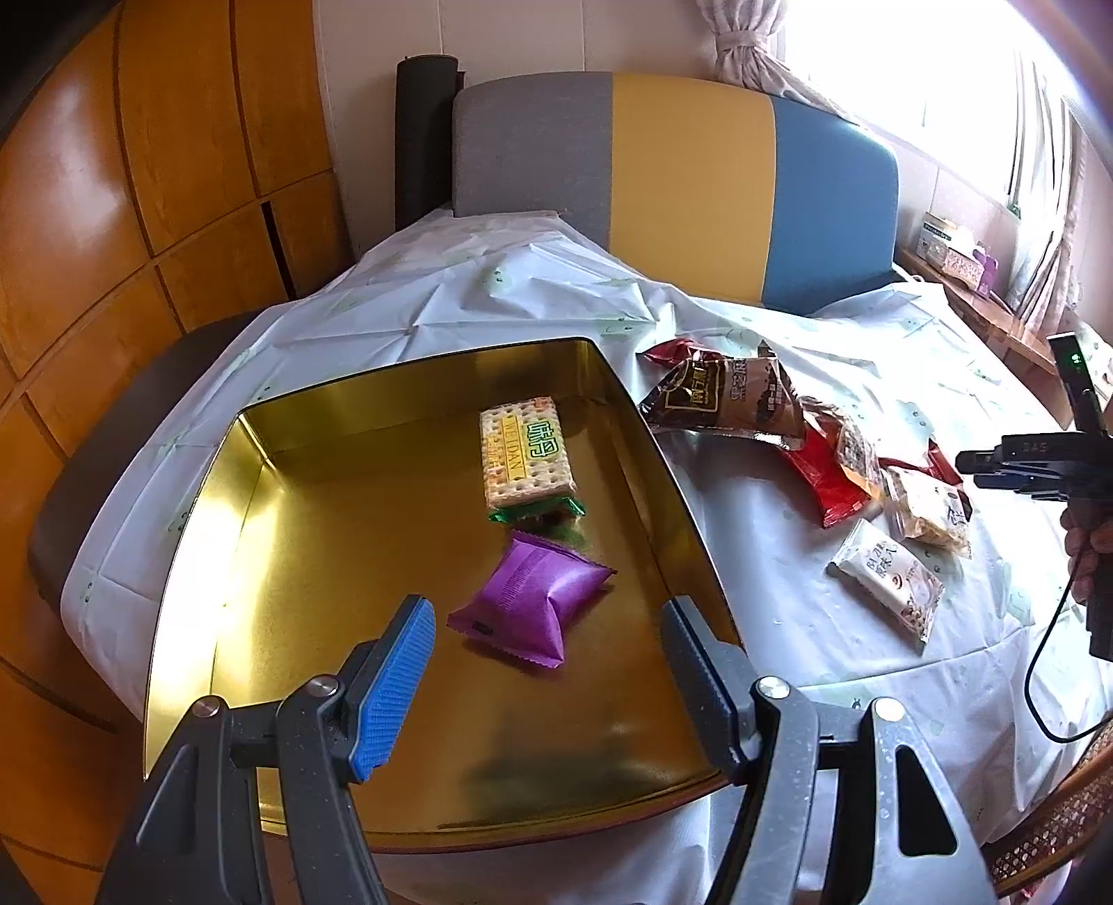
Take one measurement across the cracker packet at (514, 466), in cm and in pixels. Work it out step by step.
Actual size ≈ 4.9 cm
Edges: (483, 474), (566, 454)
Size in pixels = √((566 - 483)² + (474 - 454)²) = 85 px
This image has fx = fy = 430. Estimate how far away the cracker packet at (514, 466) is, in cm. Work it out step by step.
Depth = focal length · actual size / size in pixels = 430 · 4.9 / 85 = 24.8 cm
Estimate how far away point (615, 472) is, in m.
0.27
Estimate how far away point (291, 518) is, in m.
0.26
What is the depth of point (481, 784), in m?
0.15
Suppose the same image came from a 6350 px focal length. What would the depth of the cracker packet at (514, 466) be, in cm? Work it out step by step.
Depth = focal length · actual size / size in pixels = 6350 · 4.9 / 85 = 366.1 cm
